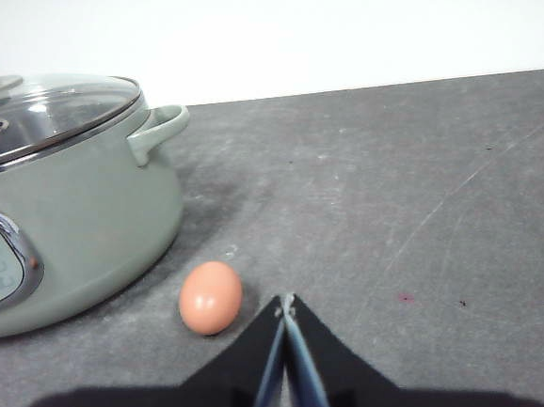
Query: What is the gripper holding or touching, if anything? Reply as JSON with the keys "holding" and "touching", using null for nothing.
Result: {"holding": null, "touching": null}
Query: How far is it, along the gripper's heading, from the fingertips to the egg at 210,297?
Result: 13.0 cm along the approach axis.
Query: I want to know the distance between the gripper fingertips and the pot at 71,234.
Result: 21.6 cm.
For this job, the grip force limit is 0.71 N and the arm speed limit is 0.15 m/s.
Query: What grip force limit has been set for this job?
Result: The grip force limit is 0.71 N.
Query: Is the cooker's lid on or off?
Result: On
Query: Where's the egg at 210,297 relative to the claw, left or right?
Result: Left, judging by the image.
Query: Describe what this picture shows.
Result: A brown egg sits on a grey surface beside a pale green electric cooker with a glass lid, with a dark gripper at the bottom edge.
